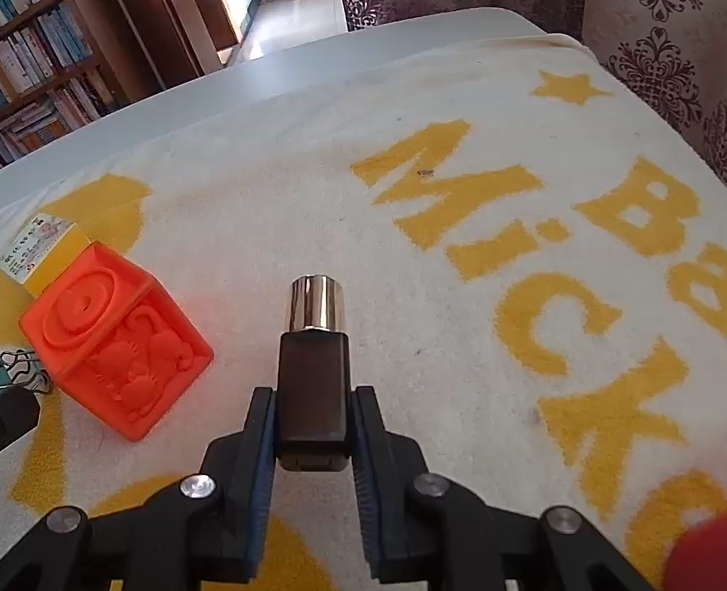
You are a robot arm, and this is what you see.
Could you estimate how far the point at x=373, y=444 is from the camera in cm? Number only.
9.5
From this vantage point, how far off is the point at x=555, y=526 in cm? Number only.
6.9
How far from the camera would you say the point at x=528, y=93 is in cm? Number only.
25.6
